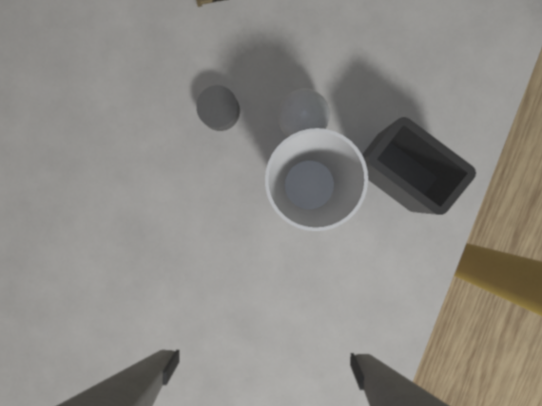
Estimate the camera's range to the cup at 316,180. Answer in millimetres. Around 431 millimetres
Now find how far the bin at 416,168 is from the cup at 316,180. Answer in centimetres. Around 11.6 centimetres
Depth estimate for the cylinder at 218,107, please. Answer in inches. Around 16.4 inches
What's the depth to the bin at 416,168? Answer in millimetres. Around 426 millimetres
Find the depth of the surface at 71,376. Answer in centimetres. Around 45.2 centimetres
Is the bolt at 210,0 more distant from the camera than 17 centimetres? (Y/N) Y
